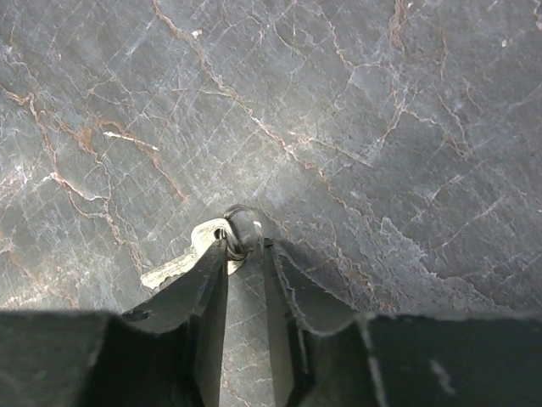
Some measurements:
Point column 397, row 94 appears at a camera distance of 0.143 metres.
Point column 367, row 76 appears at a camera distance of 0.146 metres.
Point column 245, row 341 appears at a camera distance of 0.155 metres.
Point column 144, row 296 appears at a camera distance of 0.169 metres.
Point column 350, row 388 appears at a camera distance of 0.033 metres.
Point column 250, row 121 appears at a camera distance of 0.158 metres.
